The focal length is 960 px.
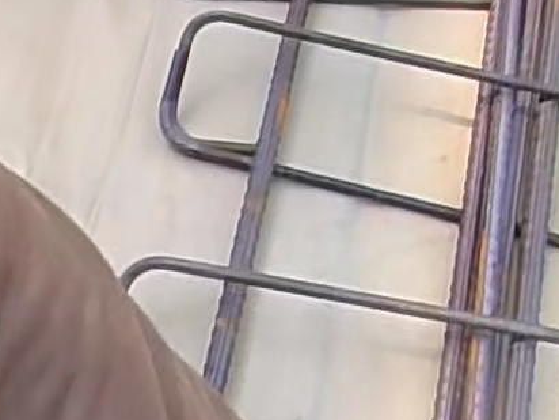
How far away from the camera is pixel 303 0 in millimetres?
602

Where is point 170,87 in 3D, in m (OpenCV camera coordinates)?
(-0.062, -0.070, 0.550)

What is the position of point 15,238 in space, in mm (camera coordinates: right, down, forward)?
(-76, 8, 283)

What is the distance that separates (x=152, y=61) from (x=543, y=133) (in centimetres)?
25.4

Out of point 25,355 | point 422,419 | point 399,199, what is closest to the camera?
point 25,355

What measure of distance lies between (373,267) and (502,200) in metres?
0.076

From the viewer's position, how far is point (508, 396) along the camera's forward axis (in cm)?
43.9

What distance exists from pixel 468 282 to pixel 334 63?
155 millimetres

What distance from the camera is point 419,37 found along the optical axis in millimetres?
615

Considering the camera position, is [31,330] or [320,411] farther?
[320,411]

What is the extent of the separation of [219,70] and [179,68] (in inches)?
0.88

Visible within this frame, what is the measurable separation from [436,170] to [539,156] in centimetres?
6.0

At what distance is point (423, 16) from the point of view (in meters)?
0.611

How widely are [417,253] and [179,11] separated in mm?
234

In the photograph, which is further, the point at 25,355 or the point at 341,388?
the point at 341,388

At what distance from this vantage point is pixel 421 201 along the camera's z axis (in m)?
0.522

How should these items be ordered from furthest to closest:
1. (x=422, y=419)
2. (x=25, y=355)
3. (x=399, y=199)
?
(x=399, y=199) → (x=422, y=419) → (x=25, y=355)

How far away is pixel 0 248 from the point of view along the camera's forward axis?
281 millimetres

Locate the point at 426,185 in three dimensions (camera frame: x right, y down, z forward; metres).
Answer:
(0.081, -0.013, 0.524)

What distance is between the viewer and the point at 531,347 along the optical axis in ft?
1.441

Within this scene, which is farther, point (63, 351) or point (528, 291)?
point (528, 291)

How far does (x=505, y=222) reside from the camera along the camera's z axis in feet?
1.596

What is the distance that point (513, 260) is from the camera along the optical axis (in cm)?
47.7
